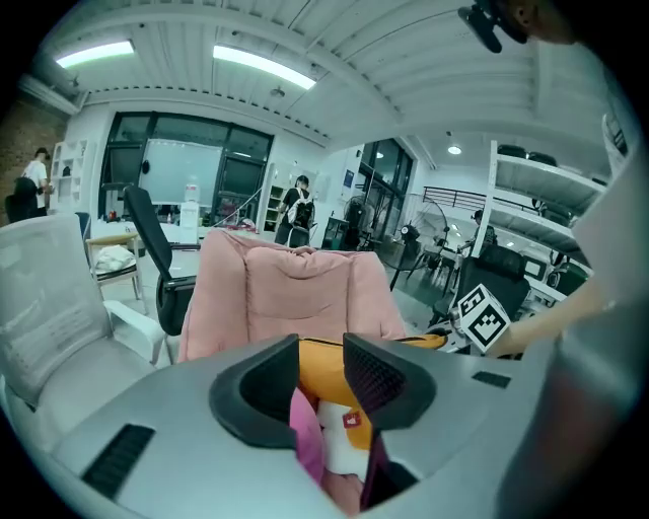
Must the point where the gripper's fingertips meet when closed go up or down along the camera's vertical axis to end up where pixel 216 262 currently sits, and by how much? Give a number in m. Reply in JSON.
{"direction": "up", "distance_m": 0.053}

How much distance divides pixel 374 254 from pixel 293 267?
0.349 metres

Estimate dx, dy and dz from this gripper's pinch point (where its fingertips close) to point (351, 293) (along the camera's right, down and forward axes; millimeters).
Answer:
(105, 62, 431)

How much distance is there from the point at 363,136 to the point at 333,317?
3.210 m

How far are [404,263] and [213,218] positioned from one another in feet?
11.254

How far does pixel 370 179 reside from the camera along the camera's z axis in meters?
4.573

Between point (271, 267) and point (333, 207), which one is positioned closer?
point (271, 267)

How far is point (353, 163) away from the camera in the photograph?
3.721 meters

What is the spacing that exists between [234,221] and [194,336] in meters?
3.173

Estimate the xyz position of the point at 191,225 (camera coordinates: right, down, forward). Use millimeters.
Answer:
(-2171, -611, 2094)

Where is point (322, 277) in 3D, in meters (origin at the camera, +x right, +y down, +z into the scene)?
(0.009, 0.051, 0.500)

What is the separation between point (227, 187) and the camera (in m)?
2.666

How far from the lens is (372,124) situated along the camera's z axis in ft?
6.496

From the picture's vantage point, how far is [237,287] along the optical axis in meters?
0.367

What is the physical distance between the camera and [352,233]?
4212 mm

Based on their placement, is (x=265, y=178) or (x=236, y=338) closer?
(x=236, y=338)

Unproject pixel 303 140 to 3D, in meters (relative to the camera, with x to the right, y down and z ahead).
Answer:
(-0.364, -2.678, 2.844)

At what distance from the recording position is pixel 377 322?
18.45 inches

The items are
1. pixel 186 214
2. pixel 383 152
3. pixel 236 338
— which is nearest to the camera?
pixel 236 338

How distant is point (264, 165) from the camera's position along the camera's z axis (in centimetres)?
286.7

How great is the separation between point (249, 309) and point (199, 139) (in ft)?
12.022

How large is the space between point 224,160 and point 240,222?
1.324 m

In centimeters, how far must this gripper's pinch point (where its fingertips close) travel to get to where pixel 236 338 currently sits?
32.4

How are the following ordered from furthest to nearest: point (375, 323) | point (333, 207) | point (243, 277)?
point (333, 207), point (375, 323), point (243, 277)

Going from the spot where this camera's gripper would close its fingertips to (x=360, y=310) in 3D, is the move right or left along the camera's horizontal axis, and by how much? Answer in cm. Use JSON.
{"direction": "right", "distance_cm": 13.1}

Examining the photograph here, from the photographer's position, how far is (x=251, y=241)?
44.8 cm
